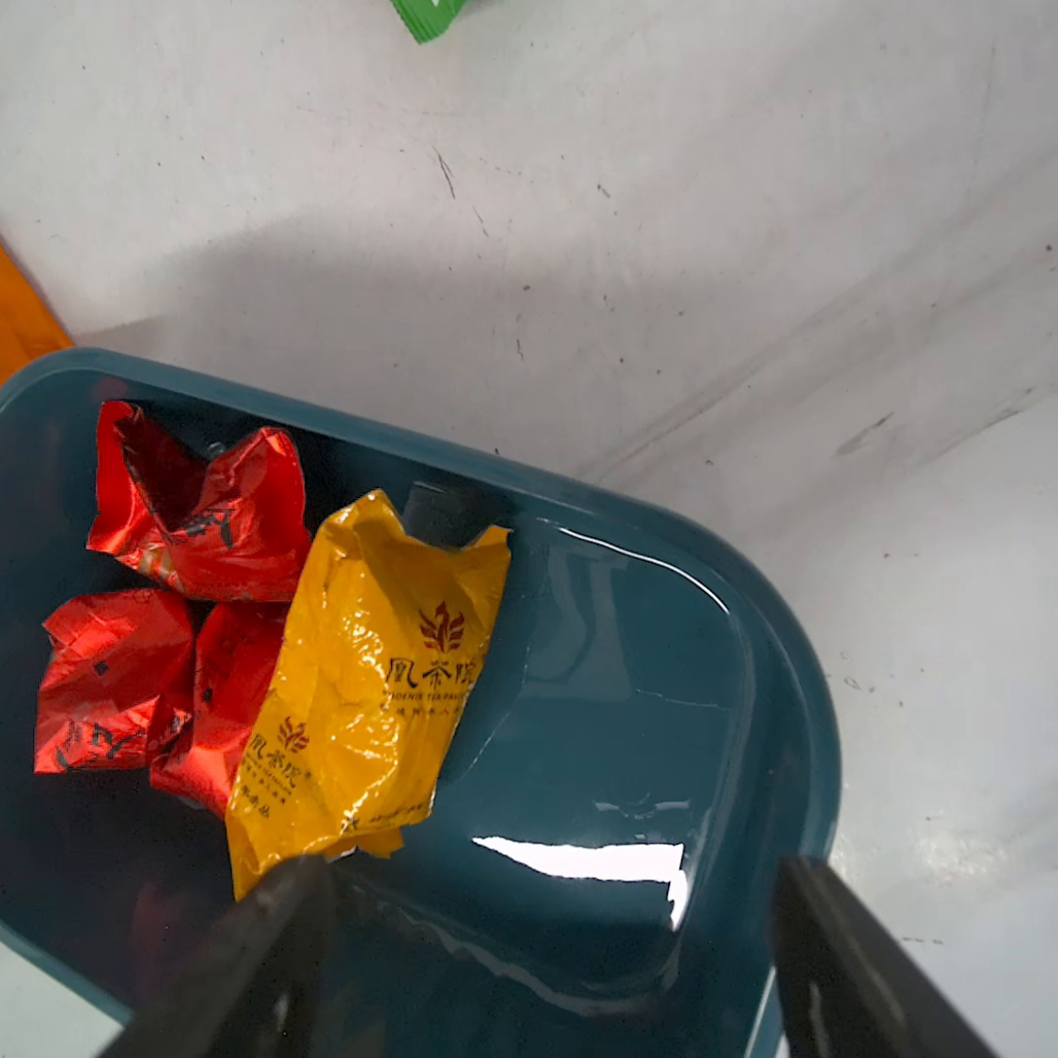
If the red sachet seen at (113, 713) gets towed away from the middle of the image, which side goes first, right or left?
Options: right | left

left

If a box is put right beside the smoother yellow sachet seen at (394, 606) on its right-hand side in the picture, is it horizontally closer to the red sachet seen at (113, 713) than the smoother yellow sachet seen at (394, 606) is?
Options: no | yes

no

